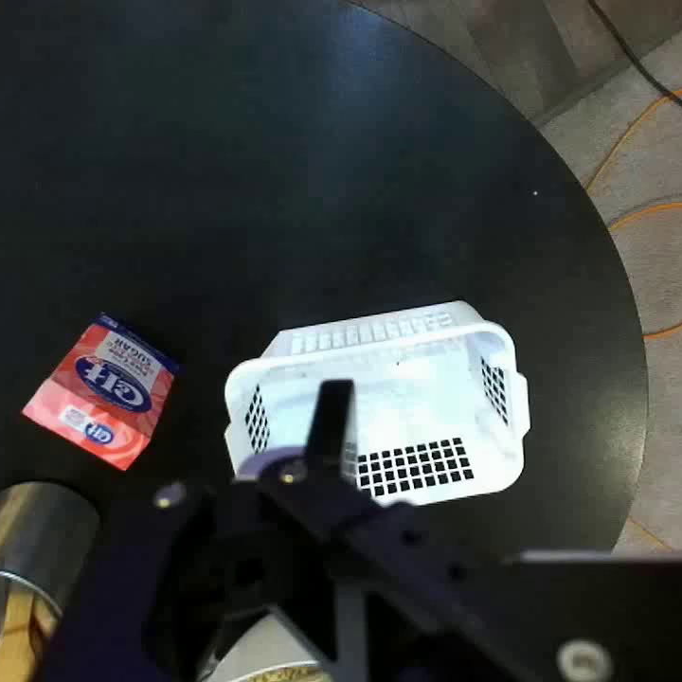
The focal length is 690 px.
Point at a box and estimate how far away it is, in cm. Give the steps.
Pixel: (96, 403)
Edges: (61, 361), (154, 427)
Size in the image = √((154 - 61)² + (427 - 361)²) = 114 px
True size ≈ 9.8 cm
Distance from the camera = focal length · true size / size in the image = 690 · 9.8 / 114 = 59.3 cm
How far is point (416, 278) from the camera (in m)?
0.753
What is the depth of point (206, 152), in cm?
67.7
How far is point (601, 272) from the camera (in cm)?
77.8
